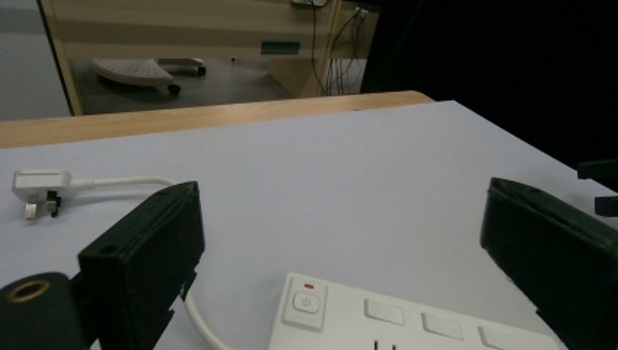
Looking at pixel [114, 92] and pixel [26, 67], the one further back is pixel [114, 92].
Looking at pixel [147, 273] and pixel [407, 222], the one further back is pixel [407, 222].
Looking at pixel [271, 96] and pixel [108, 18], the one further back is pixel [271, 96].
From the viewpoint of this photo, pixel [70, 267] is 9.4 inches away.
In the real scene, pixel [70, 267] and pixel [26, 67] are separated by 48.3 inches, point to point.
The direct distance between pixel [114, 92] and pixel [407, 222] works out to 69.4 inches.
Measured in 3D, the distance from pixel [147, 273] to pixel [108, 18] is 57.9 inches.
